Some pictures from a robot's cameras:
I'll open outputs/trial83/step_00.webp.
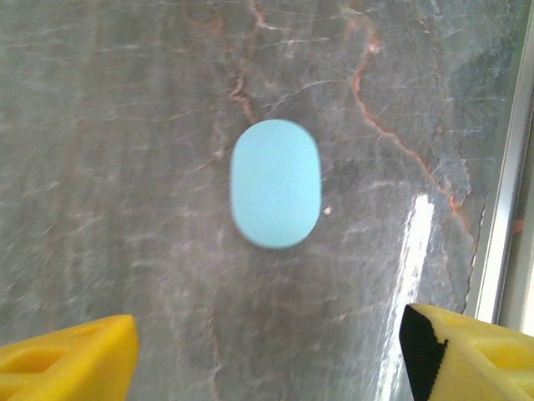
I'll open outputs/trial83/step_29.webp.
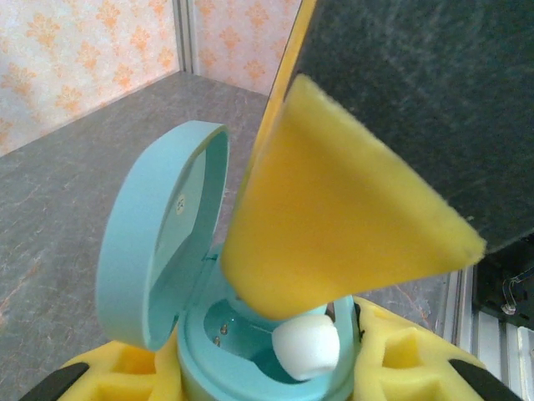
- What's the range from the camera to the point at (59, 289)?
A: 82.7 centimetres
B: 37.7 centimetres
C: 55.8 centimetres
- B
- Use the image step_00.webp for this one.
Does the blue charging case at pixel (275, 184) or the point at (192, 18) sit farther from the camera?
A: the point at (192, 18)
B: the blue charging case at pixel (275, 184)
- A
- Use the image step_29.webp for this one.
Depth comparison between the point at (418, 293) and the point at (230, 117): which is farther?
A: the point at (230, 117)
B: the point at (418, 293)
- A
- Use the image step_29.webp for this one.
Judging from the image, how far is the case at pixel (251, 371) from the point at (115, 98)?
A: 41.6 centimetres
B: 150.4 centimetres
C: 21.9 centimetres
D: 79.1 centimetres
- D
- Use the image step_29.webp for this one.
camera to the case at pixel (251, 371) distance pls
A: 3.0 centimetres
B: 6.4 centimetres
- B
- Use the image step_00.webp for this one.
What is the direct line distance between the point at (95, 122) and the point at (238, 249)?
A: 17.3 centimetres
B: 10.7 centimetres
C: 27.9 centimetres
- B
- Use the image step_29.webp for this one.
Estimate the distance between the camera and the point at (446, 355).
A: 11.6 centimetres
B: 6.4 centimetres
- B
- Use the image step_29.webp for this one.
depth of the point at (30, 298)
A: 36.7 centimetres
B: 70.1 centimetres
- A
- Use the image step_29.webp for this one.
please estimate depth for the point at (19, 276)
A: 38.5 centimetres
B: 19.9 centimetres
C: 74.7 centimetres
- A
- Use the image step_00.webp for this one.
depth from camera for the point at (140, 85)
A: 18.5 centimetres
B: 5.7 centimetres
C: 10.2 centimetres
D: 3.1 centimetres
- A
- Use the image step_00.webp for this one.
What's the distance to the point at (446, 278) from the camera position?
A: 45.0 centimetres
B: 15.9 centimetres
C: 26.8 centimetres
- B
